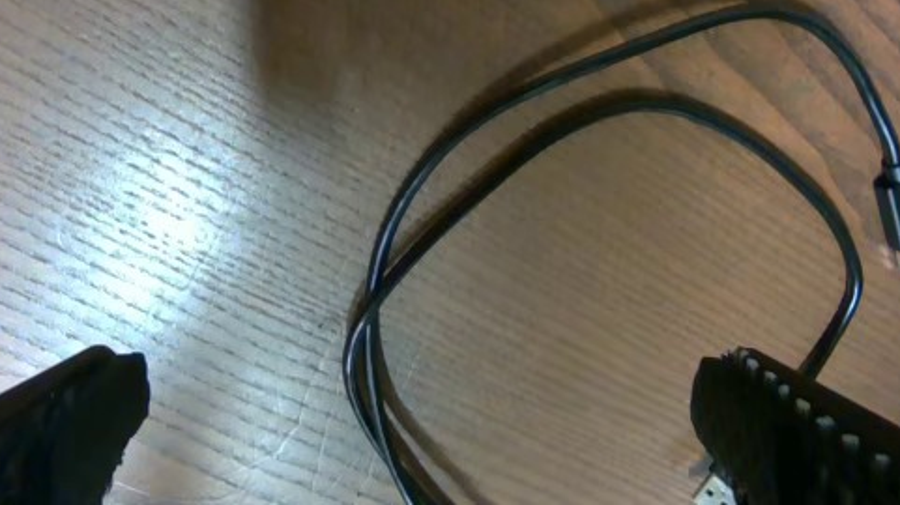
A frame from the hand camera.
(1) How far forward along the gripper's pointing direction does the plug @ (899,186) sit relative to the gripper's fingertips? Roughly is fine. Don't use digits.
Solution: eleven centimetres
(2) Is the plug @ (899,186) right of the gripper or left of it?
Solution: right
